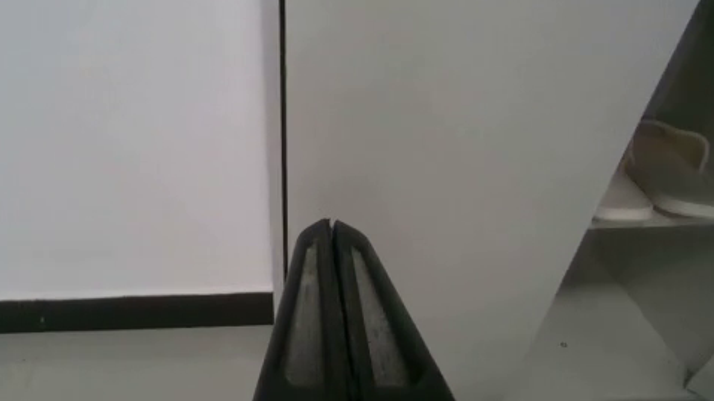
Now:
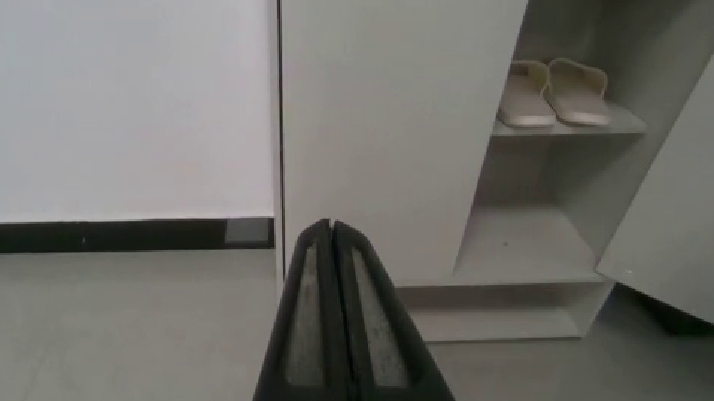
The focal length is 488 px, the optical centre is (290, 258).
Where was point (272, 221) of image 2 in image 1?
[270, 295]
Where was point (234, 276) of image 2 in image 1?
[224, 368]
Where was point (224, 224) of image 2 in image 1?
[214, 300]
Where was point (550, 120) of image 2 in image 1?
[646, 212]
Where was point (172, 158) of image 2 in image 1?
[145, 230]
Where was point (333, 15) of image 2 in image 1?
[365, 98]
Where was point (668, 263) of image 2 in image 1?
out of view
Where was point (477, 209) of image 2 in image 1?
hidden
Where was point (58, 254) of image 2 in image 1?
[12, 336]
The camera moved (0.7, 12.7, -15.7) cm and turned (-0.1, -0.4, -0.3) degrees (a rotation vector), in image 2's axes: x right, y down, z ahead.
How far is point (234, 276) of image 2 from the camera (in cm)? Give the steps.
Match in image 1: (224, 368)
Lens distortion: small
Corrected for the turn = (224, 368) rotated by (0.1, 0.4, 0.3) degrees = (227, 367)
Parallax in y = 367 − 276 = 91 px
Pixels from centre = 367 − 258 = 109 px
Depth = (focal length × move down − pixels from centre × move ahead) ÷ parallax = (488 × 12.7 − 109 × (-15.7)) ÷ 91 = (6197.6 − (-1711.3)) ÷ 91 = 7908.9 ÷ 91 = 86.9 cm
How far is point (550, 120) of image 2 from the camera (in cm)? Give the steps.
Match in image 1: (646, 212)
Lens distortion: small
Corrected for the turn = (646, 212) rotated by (0.1, 0.4, 0.3) degrees = (652, 213)
Parallax in x = 652 − 550 = 102 px
Pixels from centre = 652 − 290 = 362 px
Depth = (focal length × move right − pixels from centre × move ahead) ÷ parallax = (488 × 0.7 − 362 × (-15.7)) ÷ 102 = (341.6 − (-5683.4)) ÷ 102 = 6025 ÷ 102 = 59.1 cm
